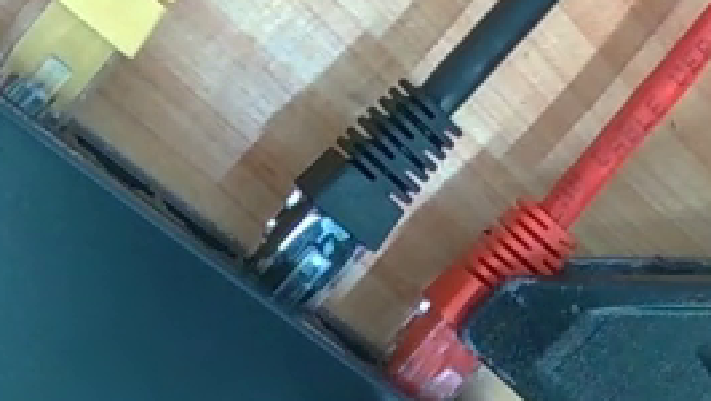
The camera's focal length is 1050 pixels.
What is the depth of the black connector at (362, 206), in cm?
14.1
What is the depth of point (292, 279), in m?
0.144
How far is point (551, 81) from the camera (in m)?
0.164
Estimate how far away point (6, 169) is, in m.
0.118
